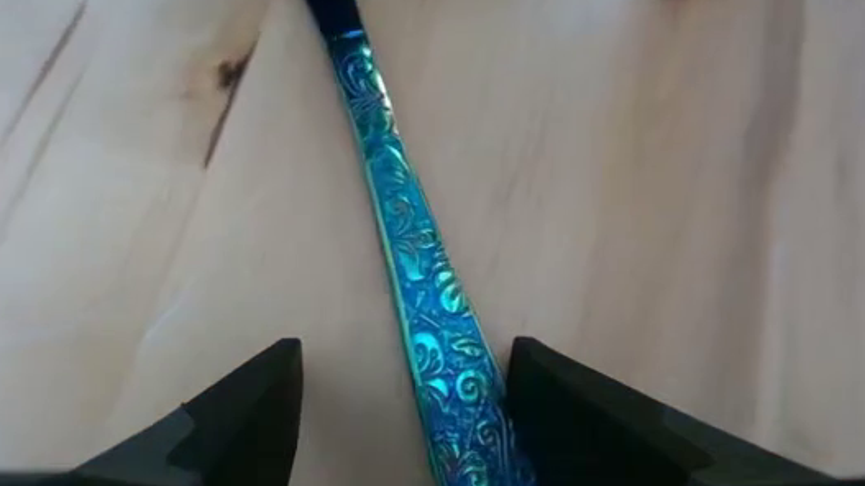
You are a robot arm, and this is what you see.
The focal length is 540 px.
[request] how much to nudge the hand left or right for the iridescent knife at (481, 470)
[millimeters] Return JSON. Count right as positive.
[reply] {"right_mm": 10}
